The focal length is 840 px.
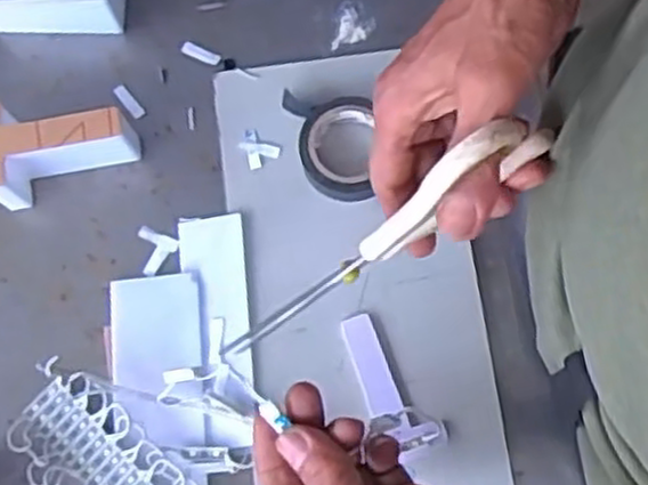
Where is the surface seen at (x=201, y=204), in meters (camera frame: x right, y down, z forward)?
(-0.074, -0.023, 0.509)

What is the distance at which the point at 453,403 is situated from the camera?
46.6 centimetres

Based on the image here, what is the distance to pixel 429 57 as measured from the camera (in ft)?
1.151

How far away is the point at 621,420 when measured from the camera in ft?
1.055

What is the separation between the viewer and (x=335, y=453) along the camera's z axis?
0.377 m

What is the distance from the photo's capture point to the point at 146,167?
51.4cm

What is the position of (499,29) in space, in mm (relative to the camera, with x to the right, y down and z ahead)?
(70, -85, 331)

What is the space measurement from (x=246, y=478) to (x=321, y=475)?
0.102 metres

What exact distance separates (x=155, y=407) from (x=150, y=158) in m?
0.153

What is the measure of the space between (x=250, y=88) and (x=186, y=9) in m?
0.071

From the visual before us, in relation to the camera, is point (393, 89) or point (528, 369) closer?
point (393, 89)

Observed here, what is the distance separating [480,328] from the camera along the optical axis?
478 mm

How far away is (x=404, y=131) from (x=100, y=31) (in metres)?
0.260

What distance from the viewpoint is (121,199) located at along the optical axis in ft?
1.675

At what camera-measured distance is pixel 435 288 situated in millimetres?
483

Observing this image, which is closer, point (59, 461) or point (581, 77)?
point (581, 77)

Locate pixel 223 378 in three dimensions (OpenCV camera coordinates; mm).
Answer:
(-55, 75, 467)

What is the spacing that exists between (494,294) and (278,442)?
0.163 meters

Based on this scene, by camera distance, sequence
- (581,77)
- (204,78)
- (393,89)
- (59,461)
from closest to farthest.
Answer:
(393,89)
(581,77)
(59,461)
(204,78)

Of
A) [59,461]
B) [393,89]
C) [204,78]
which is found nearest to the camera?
[393,89]

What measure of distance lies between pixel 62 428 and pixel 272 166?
0.189 meters

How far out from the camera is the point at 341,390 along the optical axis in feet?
1.558
